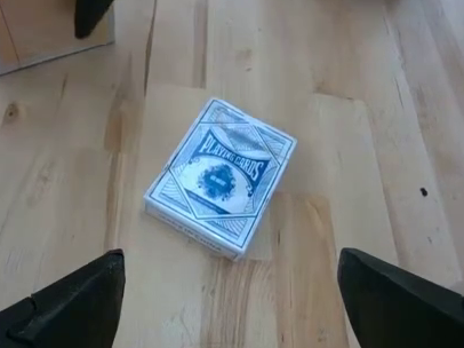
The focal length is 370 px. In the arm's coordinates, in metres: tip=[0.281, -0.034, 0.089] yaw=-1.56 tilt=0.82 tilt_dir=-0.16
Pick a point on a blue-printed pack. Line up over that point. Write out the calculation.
Blue-printed pack: pixel (209, 194)
Where the gripper would land: (185, 317)
Offset right in the picture ≈ 0.011 m
Offset up in the picture ≈ 0.067 m
Picture right, in the arm's axes = (cos(yaw), sin(yaw)) = (cos(-1.56), sin(-1.56)) = (0.011, -1.000)
Picture up, in the arm's axes = (-sin(yaw), cos(yaw)) = (1.000, 0.011)
Move = offset right × picture right + offset up × picture up = 0.011 × (0.011, -1.000) + 0.067 × (1.000, 0.011) = (0.067, -0.010) m
Goal = tip + move = (0.281, -0.034) + (0.067, -0.010) = (0.348, -0.044) m
Distance to move = √(0.067² + (-0.010)²) = 0.068 m
Already lined up (within 0.02 m)? 0.068 ≥ 0.02, so no
